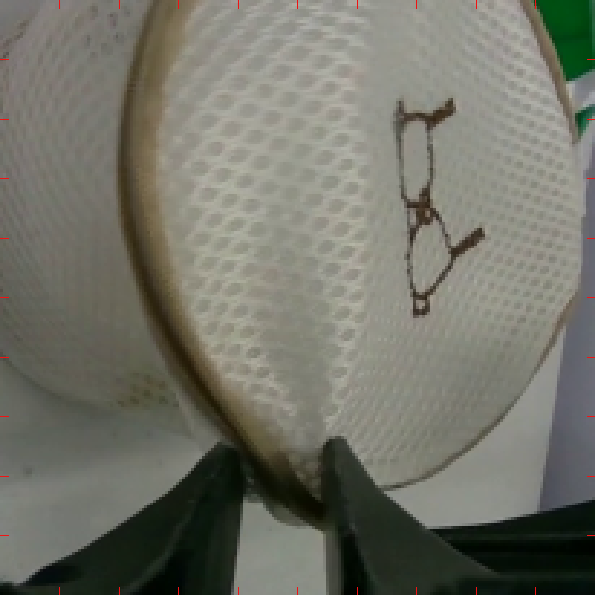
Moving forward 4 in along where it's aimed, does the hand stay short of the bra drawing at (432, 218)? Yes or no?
no
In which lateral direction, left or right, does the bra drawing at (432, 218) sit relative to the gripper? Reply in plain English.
To grasp the bra drawing at (432, 218), the jaws have to slide right.
